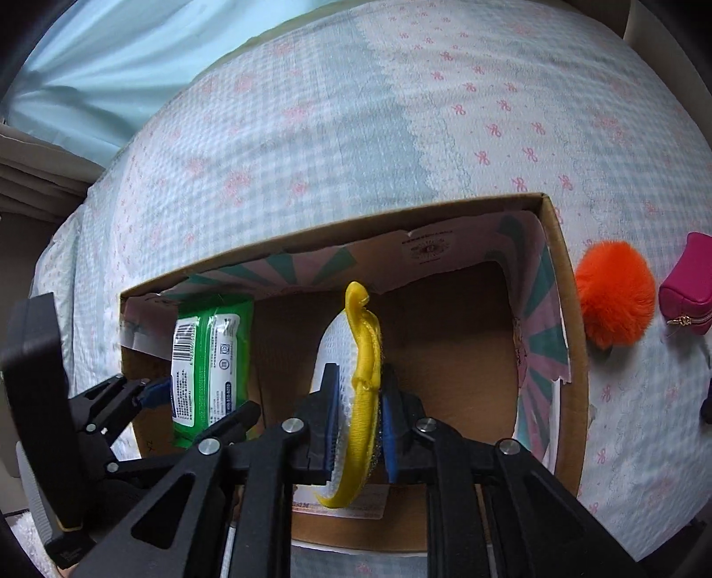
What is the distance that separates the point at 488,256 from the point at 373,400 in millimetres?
128

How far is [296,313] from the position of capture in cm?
22.3

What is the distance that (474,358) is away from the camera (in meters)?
0.18

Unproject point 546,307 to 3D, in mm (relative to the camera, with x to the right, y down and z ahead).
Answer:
(92, 2, 110)

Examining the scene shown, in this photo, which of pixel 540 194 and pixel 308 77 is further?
pixel 308 77

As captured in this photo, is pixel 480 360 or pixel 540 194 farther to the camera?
pixel 480 360

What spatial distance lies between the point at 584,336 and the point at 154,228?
48.5 centimetres

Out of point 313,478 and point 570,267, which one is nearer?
point 313,478

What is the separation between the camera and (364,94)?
23.0 cm

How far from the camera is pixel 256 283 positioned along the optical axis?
0.600 ft

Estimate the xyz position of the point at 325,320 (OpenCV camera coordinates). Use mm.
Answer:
(-24, 13, 216)

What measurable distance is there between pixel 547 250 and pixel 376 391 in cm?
9.5

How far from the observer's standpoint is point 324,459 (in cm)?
6.7

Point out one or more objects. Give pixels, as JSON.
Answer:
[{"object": "yellow-rimmed mesh pouch", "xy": [365, 356]}]

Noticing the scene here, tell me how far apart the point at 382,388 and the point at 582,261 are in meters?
0.17

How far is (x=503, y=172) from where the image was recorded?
185mm

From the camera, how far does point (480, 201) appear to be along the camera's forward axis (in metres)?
0.10

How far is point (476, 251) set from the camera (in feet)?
0.51
